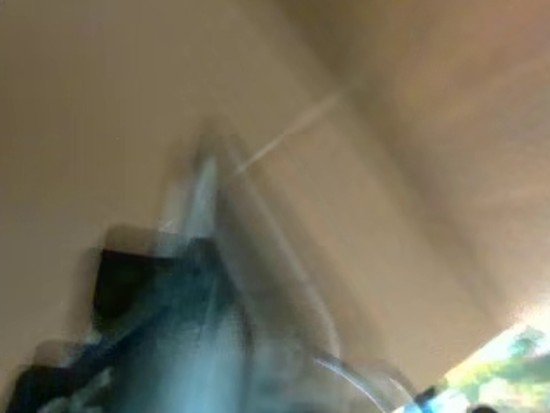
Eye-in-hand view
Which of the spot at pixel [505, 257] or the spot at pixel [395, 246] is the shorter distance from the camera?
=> The spot at pixel [505, 257]
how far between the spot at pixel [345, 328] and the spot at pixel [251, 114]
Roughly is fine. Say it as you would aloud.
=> Thirty-three centimetres
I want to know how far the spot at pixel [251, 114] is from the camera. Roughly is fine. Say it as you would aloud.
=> Eighty centimetres
